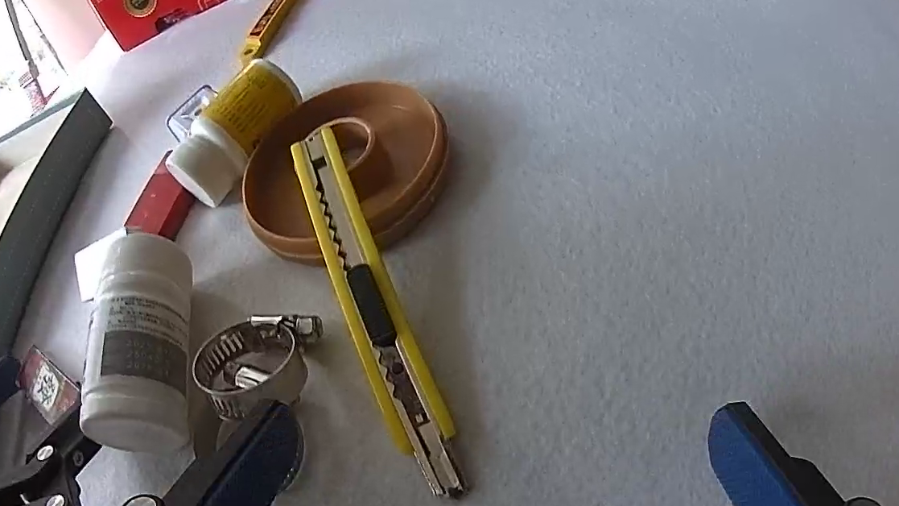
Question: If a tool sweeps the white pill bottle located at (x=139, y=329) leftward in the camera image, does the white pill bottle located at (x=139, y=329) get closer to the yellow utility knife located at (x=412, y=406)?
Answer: No.

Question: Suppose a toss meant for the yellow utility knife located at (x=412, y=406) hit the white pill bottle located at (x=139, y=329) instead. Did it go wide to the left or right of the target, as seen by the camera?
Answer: Left.

